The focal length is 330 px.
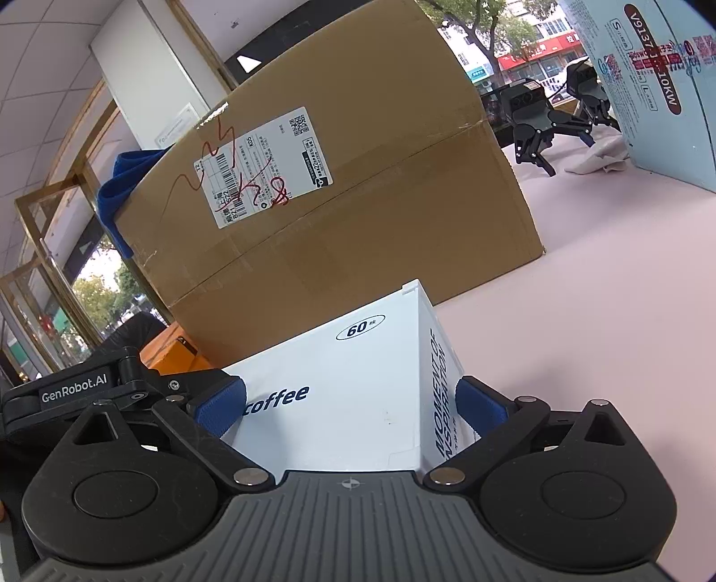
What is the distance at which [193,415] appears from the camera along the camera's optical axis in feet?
0.31

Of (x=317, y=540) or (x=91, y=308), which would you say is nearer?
(x=317, y=540)

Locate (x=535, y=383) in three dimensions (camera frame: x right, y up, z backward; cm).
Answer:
(11.8, -5.2, -18.0)

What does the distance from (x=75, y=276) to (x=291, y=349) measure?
4.95 meters

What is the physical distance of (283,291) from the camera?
34.7 cm

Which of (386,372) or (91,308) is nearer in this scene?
(386,372)

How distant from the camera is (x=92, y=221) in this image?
315.6cm

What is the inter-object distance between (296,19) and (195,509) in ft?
13.04

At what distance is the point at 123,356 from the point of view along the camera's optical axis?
0.348 ft

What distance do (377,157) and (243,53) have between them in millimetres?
3799

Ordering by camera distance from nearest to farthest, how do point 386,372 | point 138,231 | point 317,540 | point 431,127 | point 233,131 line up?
1. point 317,540
2. point 386,372
3. point 431,127
4. point 233,131
5. point 138,231

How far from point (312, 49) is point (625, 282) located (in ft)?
1.04

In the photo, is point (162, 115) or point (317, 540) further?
point (162, 115)

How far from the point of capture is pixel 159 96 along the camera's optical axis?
4.452 feet

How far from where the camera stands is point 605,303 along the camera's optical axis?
189 millimetres

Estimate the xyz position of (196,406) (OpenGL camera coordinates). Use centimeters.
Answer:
(-4.9, -3.5, -9.7)

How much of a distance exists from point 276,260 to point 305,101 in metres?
0.16

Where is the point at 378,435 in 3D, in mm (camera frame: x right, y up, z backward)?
(9, -38, -87)

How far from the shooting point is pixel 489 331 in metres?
0.25

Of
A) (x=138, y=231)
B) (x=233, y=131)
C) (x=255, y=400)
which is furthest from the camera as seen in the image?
(x=138, y=231)

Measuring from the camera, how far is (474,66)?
2.89 meters

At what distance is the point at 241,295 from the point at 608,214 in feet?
1.36

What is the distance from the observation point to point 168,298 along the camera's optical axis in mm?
377
